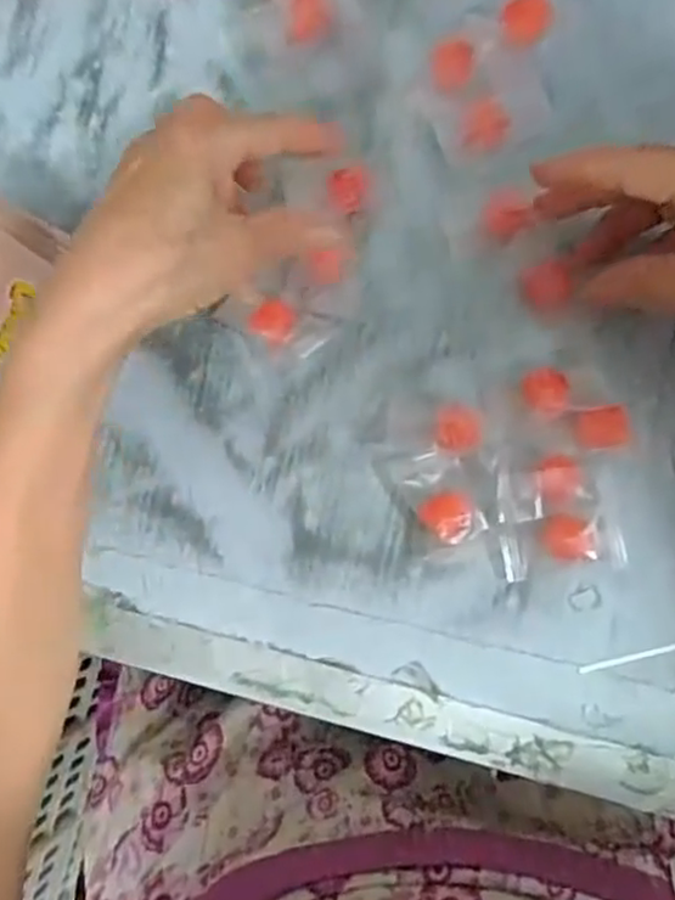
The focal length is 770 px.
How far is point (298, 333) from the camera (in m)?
0.367
